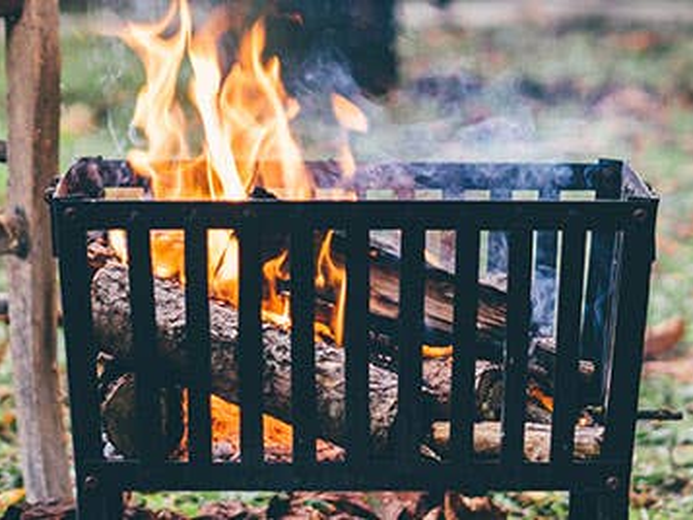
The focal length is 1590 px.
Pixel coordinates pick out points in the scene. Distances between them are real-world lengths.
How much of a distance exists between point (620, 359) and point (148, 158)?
0.92 meters

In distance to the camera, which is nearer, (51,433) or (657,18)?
(51,433)

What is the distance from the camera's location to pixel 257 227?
7.77ft

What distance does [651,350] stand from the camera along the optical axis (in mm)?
4622

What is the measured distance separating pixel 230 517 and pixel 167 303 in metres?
0.72

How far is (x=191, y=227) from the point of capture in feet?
7.79

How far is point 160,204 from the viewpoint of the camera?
7.68ft

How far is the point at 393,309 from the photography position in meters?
2.68

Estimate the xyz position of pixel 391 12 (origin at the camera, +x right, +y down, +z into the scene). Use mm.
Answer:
(146, -810, 5195)

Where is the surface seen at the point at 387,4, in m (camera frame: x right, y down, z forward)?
(0.13, -0.82, 5.07)

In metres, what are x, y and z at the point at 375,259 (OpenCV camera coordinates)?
(0.05, 0.00, 2.68)

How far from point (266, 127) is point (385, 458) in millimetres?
712

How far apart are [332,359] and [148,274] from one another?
381 millimetres

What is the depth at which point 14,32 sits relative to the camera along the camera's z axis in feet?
9.32

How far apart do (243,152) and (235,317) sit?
1.34 feet

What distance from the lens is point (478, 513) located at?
324 centimetres

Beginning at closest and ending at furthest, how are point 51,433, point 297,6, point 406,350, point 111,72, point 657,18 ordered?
point 406,350 → point 51,433 → point 111,72 → point 297,6 → point 657,18

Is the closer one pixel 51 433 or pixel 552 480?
pixel 552 480

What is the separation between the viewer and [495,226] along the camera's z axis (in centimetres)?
237

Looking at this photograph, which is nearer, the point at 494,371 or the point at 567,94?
the point at 494,371

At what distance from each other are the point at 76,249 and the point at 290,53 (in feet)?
7.61

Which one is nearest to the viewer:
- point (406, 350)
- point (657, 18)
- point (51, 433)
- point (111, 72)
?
point (406, 350)

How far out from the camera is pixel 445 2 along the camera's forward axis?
532 cm
